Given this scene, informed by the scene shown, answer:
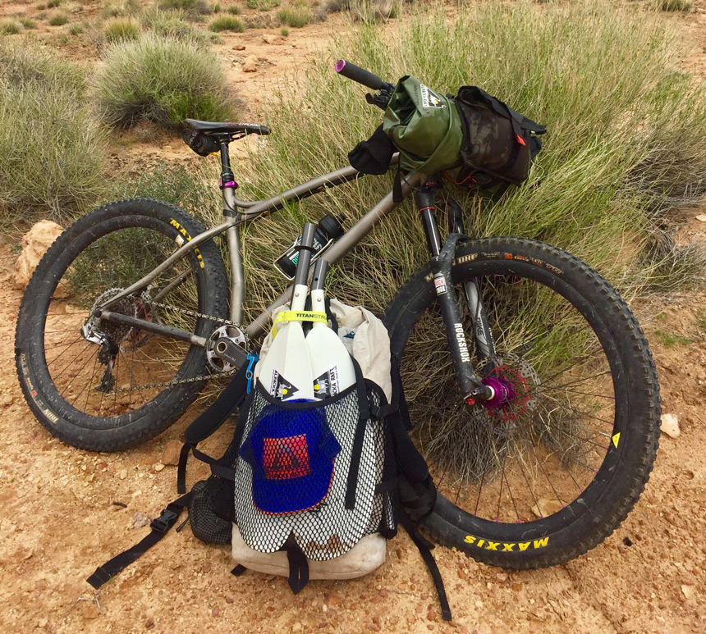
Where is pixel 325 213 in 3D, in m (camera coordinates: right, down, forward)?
(-0.15, -0.56, 2.68)

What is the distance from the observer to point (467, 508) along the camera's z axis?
207cm

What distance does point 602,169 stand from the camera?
2.28 meters

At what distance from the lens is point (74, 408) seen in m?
2.41

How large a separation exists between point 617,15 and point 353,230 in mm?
3294

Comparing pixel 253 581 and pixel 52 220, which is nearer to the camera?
pixel 253 581

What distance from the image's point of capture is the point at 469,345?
7.03 ft

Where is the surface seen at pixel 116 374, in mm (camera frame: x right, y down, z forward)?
(-1341, 327, 2791)

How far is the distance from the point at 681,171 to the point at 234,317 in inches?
125

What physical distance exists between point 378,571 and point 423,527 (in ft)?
0.79

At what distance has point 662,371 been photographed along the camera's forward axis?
2535 mm

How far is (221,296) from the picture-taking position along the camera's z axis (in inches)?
91.0

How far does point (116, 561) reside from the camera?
182 centimetres

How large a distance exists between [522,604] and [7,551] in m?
1.92

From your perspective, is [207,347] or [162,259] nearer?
[207,347]

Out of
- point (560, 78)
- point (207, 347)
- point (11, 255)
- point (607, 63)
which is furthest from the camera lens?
point (11, 255)

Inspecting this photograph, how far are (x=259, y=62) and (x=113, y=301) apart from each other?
291 inches

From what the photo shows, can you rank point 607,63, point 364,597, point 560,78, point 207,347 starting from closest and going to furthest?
point 364,597 < point 207,347 < point 560,78 < point 607,63

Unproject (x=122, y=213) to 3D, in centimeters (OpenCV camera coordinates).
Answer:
(-120, -54, 255)

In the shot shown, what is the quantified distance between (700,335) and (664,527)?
4.10 ft

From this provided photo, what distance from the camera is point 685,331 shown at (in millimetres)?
2701

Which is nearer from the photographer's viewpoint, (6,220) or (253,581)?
(253,581)

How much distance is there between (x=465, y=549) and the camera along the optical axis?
1.81 meters
